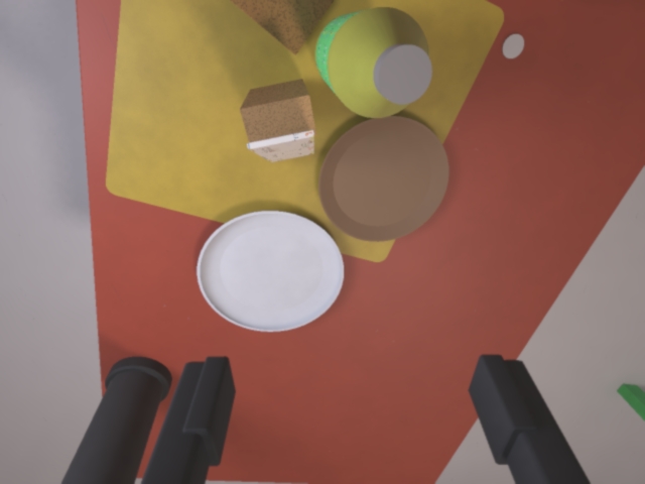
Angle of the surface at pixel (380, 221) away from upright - 89 degrees
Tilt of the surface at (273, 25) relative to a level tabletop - 37 degrees
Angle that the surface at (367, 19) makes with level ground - 61 degrees
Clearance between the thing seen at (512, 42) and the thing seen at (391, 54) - 12 cm
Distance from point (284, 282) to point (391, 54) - 35 cm
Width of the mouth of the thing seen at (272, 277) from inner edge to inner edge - 18 cm
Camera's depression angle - 60 degrees
